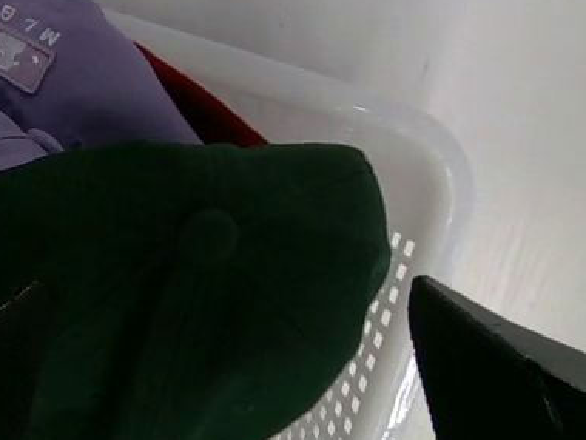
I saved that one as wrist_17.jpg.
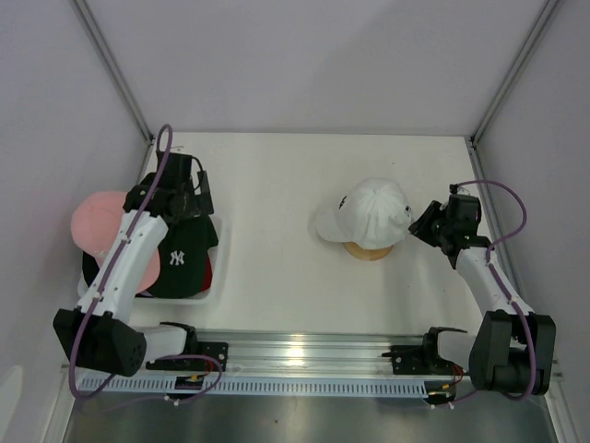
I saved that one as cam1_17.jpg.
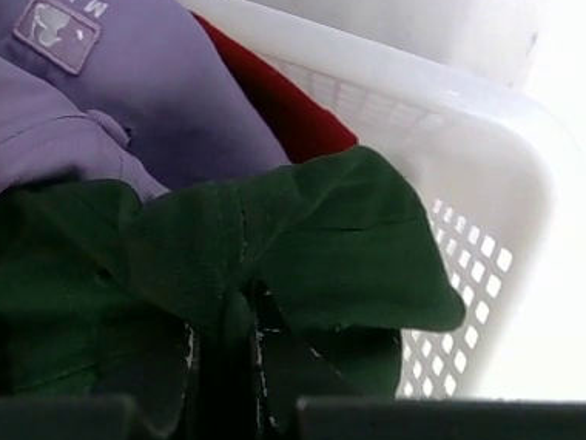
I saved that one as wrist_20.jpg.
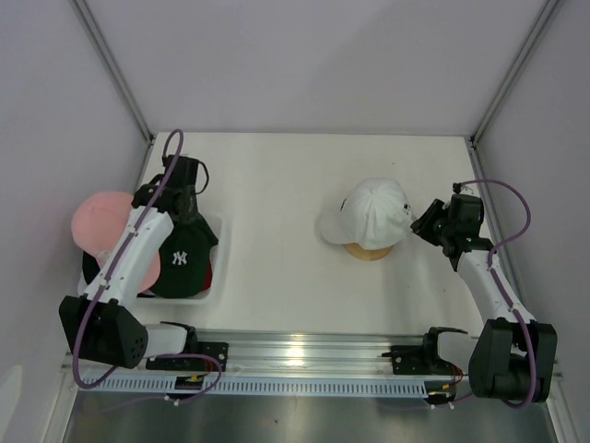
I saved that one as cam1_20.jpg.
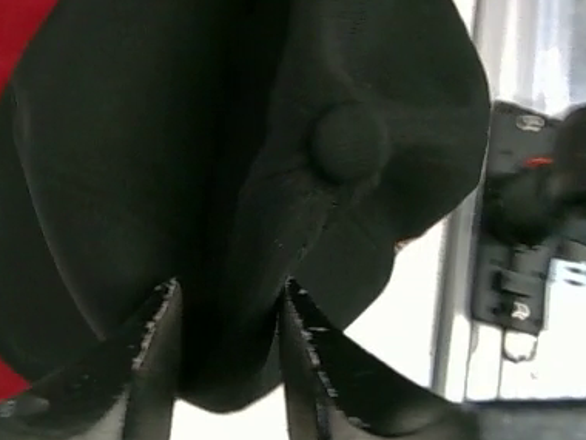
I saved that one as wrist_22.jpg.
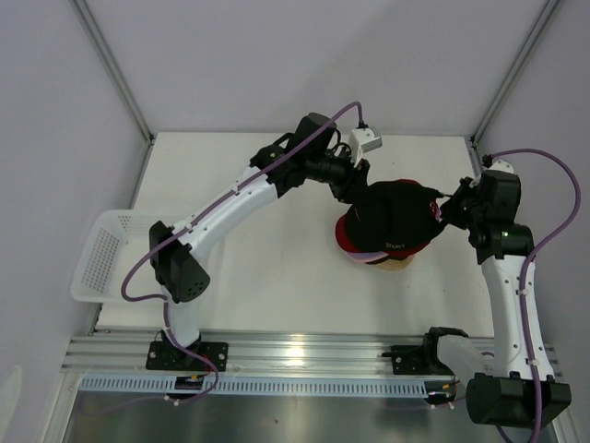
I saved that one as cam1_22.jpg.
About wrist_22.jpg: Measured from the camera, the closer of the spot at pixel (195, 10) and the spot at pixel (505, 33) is the spot at pixel (195, 10).
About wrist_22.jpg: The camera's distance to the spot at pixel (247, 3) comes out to 15.3cm.
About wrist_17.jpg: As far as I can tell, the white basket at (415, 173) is 24.5cm from the camera.
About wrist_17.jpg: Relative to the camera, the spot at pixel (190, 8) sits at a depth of 33.2cm.
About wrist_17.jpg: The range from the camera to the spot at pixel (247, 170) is 17.0cm.
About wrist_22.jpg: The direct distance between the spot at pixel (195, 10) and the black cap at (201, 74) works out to 1.7cm.
